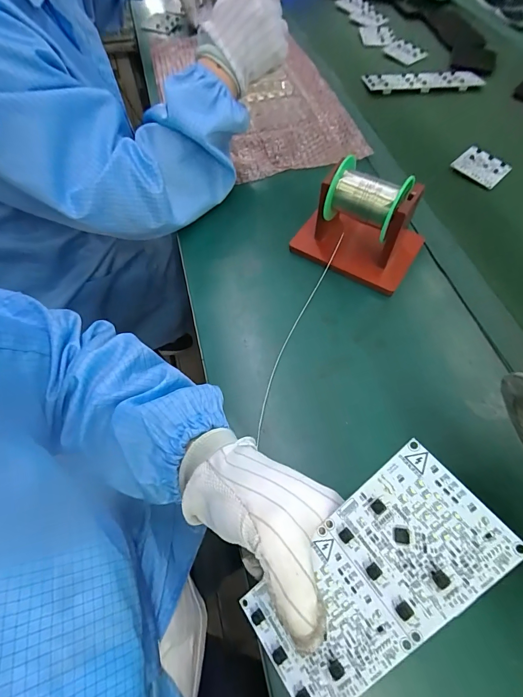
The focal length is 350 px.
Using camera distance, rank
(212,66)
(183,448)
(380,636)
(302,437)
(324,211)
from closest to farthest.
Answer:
(380,636), (183,448), (302,437), (324,211), (212,66)

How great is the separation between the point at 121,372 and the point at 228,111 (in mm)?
342

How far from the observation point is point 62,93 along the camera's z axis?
0.344m

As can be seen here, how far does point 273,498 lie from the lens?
0.641 feet

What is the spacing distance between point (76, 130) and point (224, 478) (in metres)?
0.371

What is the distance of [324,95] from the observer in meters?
0.604

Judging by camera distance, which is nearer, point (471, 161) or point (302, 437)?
point (302, 437)

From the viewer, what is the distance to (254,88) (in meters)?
0.591

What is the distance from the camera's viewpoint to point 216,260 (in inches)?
17.76

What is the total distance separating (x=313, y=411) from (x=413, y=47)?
32.03 inches

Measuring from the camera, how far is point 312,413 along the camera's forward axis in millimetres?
350

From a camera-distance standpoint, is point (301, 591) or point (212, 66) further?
point (212, 66)

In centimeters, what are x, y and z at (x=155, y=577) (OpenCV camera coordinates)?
(-10.2, 22.0, 33.8)

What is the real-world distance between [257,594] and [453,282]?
37.4 centimetres

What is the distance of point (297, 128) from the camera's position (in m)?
0.558

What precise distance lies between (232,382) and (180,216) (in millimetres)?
222

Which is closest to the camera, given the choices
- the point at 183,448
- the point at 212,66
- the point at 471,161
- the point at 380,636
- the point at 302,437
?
the point at 380,636

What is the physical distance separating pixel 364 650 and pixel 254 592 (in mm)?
64

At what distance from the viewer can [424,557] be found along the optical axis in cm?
17.4

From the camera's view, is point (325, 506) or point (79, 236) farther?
point (79, 236)

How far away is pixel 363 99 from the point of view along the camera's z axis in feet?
2.058

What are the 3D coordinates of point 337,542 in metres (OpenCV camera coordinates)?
(0.042, 0.107, 0.194)

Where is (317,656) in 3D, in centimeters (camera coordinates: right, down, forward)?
(2.9, 16.1, 18.3)
